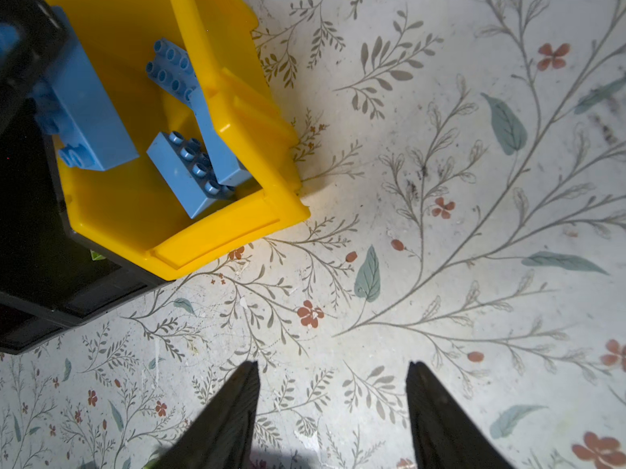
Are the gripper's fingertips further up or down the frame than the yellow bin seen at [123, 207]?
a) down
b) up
a
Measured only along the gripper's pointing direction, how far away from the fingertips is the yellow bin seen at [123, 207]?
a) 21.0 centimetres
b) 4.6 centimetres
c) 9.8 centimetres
c
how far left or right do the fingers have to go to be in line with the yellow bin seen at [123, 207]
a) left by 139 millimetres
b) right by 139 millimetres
a
